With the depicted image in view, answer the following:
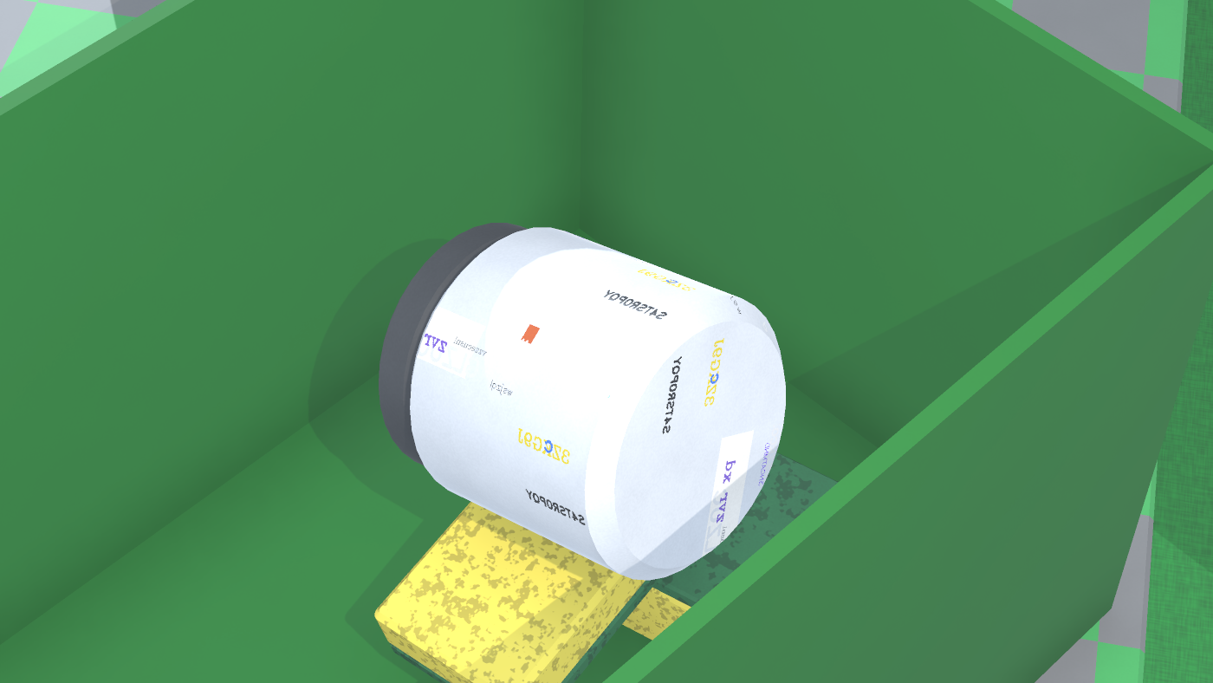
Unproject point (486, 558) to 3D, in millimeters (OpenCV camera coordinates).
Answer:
(-38, 69, 790)

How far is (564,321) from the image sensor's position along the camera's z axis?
2.357 feet

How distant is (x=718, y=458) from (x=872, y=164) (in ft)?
0.412

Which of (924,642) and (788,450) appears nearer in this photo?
(924,642)

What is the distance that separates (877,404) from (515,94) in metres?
0.169

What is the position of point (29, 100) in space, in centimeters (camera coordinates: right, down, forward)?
(-16.2, -6.7, 69.2)

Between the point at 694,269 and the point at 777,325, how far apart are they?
0.136ft

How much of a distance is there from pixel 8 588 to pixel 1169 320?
38.5 cm

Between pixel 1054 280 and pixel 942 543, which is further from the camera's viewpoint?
pixel 1054 280

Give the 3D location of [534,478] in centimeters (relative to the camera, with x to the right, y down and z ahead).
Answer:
(-2.1, 4.0, 71.8)

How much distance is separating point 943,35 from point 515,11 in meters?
0.169

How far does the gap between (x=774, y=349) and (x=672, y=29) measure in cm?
15.2

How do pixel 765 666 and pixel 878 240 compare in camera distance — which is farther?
pixel 878 240

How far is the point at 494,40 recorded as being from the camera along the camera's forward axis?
0.846 m

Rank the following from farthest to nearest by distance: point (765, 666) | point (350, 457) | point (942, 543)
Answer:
1. point (350, 457)
2. point (942, 543)
3. point (765, 666)

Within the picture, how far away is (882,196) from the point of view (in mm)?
810

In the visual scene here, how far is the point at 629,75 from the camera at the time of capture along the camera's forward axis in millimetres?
878

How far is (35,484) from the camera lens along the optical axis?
0.794 meters

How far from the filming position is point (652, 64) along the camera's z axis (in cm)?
86.4

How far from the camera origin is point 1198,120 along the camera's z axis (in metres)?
2.082

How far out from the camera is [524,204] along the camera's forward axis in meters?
0.921

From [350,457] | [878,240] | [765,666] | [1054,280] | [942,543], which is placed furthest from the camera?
[350,457]

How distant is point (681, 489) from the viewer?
729mm
